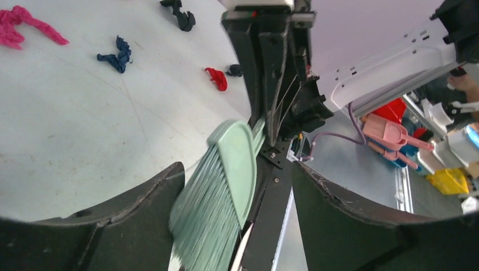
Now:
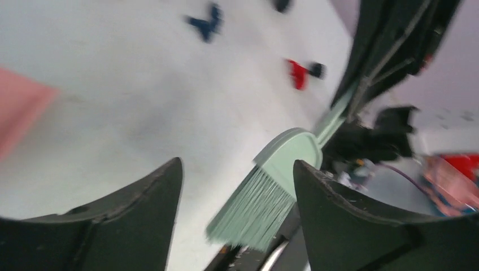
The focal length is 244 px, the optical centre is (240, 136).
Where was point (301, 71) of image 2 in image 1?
[219, 75]
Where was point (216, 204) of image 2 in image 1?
hidden
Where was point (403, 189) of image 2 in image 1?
[348, 149]
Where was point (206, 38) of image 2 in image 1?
[118, 69]
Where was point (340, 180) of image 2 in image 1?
[287, 157]
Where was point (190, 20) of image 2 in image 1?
[97, 58]
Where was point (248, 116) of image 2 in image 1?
[180, 125]
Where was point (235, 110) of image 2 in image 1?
[166, 124]
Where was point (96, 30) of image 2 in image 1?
[2, 87]
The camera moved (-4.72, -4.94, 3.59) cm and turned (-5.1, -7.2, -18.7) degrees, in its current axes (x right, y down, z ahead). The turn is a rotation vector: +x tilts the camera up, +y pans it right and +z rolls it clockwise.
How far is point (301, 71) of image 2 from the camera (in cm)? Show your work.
Same point in image 1: (219, 75)
Lens distortion: small
Corrected for the turn = (219, 75) rotated by (5.1, 7.2, 18.7) degrees = (274, 53)
Disparity in x = 274 - 301 = -27 px
Pixels from centre = 274 - 240 = 34 px
Depth = (focal length × move right - pixels from centre × move ahead) / disparity = (244 × (-4.72) - 34 × 3.59) / (-27) = (-1151.68 - 122.06) / (-27) = -1273.74 / (-27) = 47.2 cm
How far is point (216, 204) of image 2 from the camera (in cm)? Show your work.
Same point in image 1: hidden, so can't triangulate
Depth by eye ≈ 34.8 cm
